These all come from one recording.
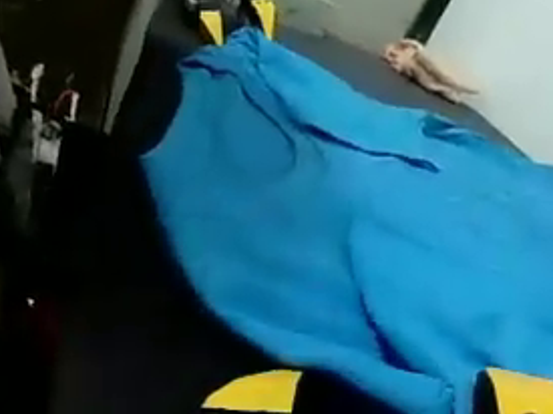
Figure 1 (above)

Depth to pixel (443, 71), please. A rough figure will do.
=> 77 cm
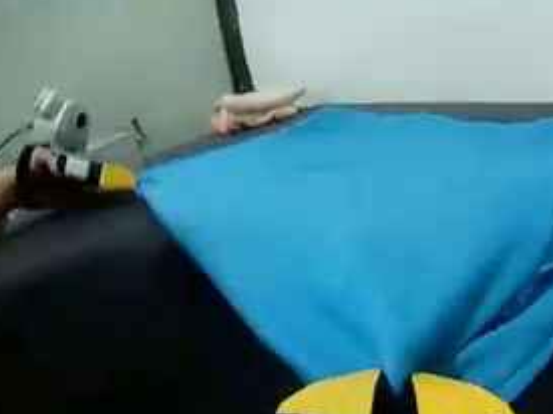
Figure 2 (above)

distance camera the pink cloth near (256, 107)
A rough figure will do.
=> 83 cm
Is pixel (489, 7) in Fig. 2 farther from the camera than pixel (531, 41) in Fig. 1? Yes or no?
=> no
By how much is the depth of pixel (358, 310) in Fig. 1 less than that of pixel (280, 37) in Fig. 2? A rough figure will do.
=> 81 cm
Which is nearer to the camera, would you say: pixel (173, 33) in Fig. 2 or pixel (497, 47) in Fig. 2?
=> pixel (497, 47) in Fig. 2
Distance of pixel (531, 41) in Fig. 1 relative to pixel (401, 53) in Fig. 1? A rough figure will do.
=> 30 cm
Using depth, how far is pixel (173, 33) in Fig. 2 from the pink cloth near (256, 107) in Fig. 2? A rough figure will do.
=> 48 cm
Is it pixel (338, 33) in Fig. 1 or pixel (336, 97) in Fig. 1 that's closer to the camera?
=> pixel (336, 97) in Fig. 1
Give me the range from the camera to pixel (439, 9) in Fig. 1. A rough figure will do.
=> 105 cm
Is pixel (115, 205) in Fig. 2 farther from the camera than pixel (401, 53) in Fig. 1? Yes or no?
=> no
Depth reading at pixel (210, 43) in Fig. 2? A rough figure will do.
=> 117 cm
